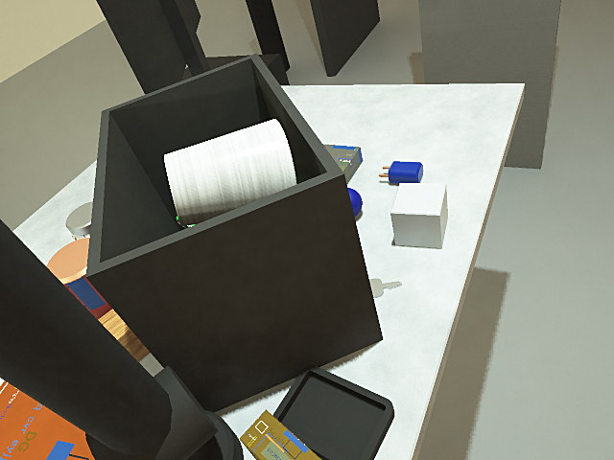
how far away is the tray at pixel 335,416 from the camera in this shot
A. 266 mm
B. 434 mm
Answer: B. 434 mm
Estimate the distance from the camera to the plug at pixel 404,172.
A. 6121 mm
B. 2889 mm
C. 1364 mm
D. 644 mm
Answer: D. 644 mm
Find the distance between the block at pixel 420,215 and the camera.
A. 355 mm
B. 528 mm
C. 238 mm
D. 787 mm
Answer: B. 528 mm
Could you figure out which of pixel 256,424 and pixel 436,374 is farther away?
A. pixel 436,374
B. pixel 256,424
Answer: A. pixel 436,374
